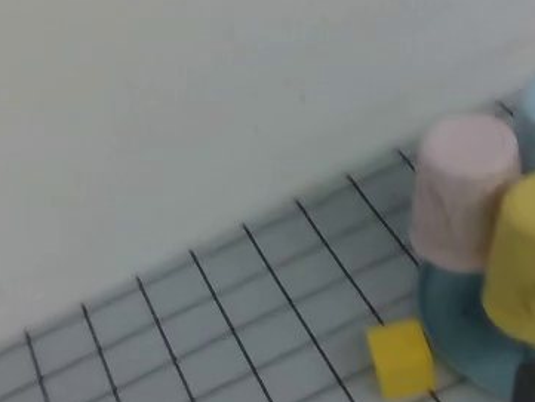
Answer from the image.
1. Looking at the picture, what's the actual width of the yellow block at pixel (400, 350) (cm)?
3.8
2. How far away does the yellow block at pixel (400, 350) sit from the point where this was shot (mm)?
614
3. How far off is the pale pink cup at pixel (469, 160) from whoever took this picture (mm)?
562
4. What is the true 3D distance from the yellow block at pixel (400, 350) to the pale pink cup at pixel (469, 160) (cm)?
14.2
